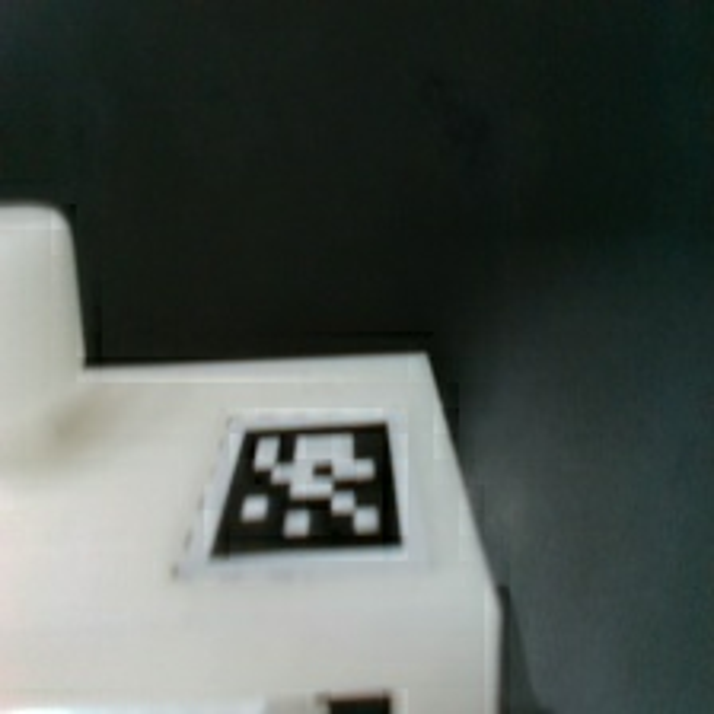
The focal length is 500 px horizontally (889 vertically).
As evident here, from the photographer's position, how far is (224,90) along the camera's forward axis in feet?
0.281

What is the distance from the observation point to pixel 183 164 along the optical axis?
0.088m

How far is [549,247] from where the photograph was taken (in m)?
0.091

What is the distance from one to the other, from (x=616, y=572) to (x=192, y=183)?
9.3 centimetres

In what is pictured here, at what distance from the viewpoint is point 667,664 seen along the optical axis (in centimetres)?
10.8

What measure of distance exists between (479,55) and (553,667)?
0.239 ft

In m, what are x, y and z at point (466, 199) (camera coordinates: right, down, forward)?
(0.019, -0.015, 0.090)

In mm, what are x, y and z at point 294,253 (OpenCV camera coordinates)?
(-12, -10, 91)

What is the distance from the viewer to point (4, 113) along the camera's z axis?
0.086 m

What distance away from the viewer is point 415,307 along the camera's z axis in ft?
0.305

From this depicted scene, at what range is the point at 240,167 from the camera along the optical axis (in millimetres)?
88

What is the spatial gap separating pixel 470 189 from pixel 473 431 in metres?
0.026

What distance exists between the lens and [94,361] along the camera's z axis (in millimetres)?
94

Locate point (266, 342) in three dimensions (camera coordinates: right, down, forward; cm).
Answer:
(-1.8, -0.1, 9.4)

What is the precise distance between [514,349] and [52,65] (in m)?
0.086

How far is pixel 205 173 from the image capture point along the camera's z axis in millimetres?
88

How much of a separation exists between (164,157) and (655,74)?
0.085m
